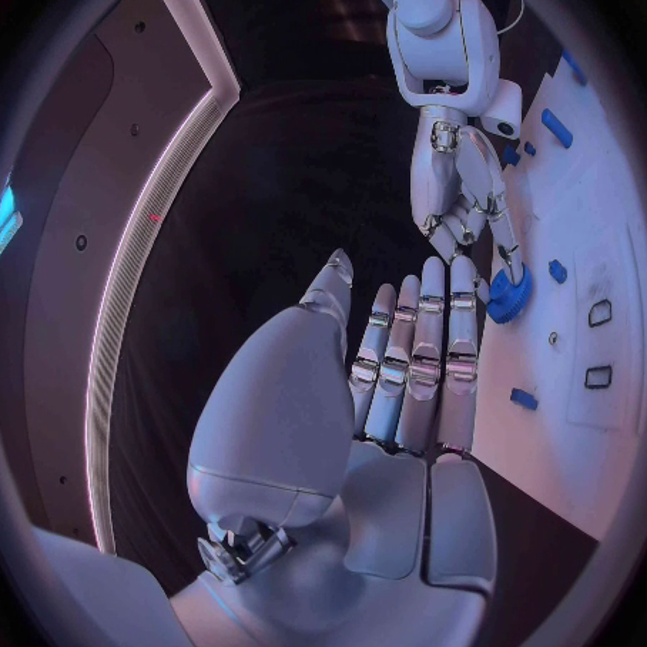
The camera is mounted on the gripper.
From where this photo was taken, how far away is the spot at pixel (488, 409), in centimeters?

Roughly 19.6cm.

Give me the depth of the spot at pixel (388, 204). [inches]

It's roughly 21.0in from the lens.

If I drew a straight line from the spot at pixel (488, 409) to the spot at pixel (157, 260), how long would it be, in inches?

53.6in

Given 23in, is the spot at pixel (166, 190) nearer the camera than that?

No

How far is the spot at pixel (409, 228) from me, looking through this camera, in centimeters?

Around 50.3cm.

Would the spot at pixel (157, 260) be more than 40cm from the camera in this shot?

Yes

